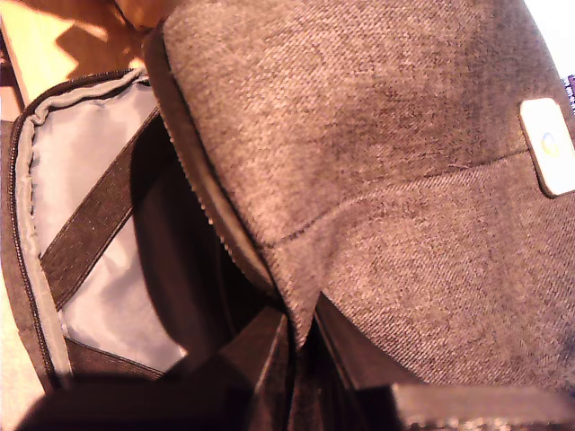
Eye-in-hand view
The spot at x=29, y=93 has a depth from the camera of 31.8 centimetres.
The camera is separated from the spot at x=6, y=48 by 31.5 centimetres.
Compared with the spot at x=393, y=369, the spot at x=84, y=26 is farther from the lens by 27.0 centimetres.
